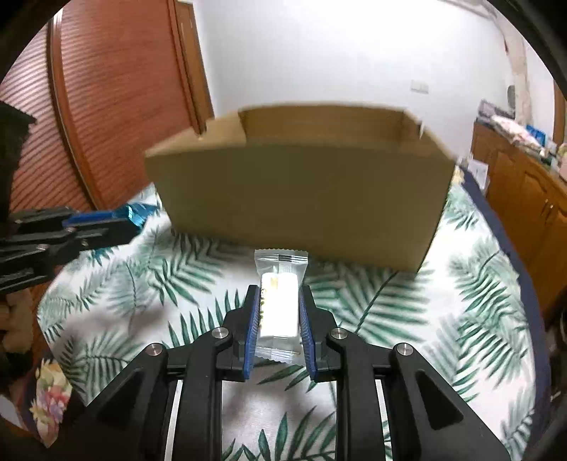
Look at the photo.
From the viewpoint of this photo, the box seen at x=301, y=206 is 0.18 meters away.
Between the spot at x=420, y=305 and the white bar seen at x=280, y=301, the lens is nearest to the white bar seen at x=280, y=301.
Between the spot at x=321, y=377 and the spot at x=291, y=98, the one that lies farther from the camera is the spot at x=291, y=98.
From the lens, the spot at x=257, y=253 is about 0.15 meters away.
